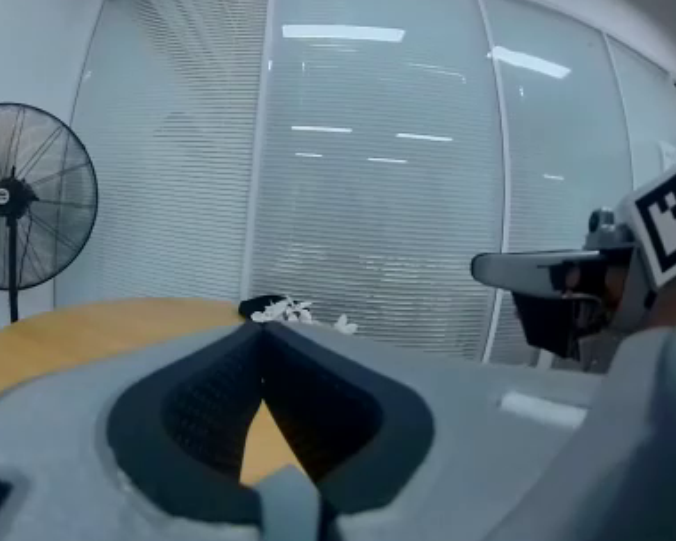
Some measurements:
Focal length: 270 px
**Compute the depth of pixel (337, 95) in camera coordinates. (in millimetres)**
976 mm.

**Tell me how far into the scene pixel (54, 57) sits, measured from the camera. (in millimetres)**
603 mm.

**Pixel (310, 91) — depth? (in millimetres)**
959 mm.

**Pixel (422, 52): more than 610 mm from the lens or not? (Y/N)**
Y.

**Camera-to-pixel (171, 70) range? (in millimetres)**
836 mm.

